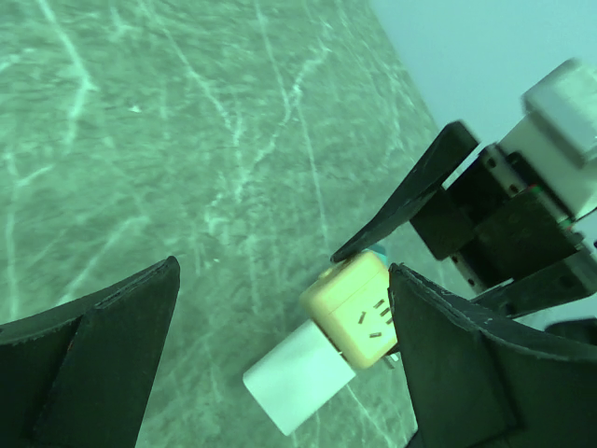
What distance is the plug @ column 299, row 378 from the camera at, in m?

around 0.228 metres

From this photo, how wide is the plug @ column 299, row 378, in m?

around 0.058 metres

